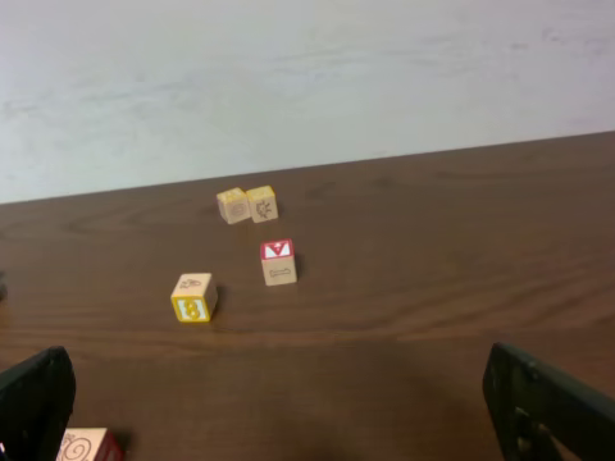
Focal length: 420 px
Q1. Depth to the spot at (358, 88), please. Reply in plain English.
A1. The spot at (358, 88) lies at roughly 54.9 centimetres from the camera.

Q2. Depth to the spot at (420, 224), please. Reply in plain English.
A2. The spot at (420, 224) lies at roughly 45.0 centimetres from the camera.

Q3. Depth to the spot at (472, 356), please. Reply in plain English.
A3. The spot at (472, 356) lies at roughly 30.0 centimetres from the camera.

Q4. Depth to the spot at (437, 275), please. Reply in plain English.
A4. The spot at (437, 275) lies at roughly 37.8 centimetres from the camera.

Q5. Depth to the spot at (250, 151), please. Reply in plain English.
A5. The spot at (250, 151) lies at roughly 59.1 centimetres from the camera.

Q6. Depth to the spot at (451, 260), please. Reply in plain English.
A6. The spot at (451, 260) lies at roughly 39.4 centimetres from the camera.

